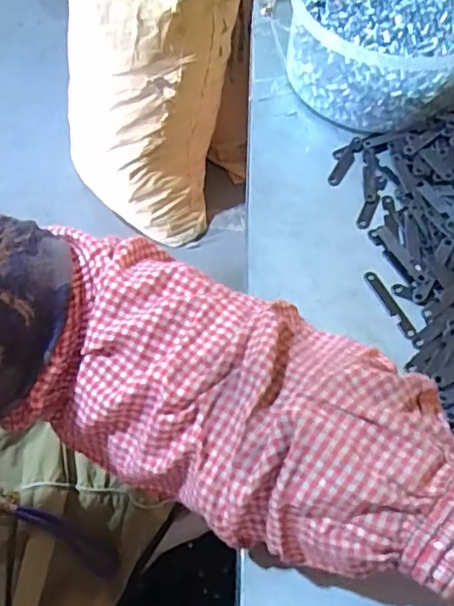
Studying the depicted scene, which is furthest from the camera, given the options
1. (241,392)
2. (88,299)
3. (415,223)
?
(415,223)

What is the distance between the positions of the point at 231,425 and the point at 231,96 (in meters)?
1.396

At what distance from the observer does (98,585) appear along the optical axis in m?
0.487

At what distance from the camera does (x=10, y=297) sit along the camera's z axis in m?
0.264

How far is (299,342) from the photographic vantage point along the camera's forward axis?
0.295m

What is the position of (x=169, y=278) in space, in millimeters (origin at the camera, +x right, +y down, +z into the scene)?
(-29, -12, 303)

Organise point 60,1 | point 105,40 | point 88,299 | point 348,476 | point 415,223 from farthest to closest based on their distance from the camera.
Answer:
point 60,1, point 105,40, point 415,223, point 88,299, point 348,476

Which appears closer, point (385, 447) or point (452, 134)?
point (385, 447)

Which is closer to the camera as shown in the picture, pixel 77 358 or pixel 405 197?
pixel 77 358

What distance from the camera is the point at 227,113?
5.061ft

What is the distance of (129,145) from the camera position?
50.66 inches

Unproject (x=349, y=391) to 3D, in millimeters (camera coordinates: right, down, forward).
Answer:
(51, 37, 255)

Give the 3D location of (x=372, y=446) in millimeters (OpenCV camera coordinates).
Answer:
(58, 58, 244)

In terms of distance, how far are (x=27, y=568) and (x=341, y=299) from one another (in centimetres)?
30.4

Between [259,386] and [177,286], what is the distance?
0.234 ft

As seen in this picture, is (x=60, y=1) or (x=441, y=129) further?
(x=60, y=1)

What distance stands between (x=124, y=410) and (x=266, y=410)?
70 millimetres

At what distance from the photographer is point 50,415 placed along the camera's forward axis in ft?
1.056

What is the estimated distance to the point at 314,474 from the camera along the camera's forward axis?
0.242m

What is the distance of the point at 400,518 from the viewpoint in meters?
0.238

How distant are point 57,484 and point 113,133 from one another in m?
0.960

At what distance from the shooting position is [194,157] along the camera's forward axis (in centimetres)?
137.9
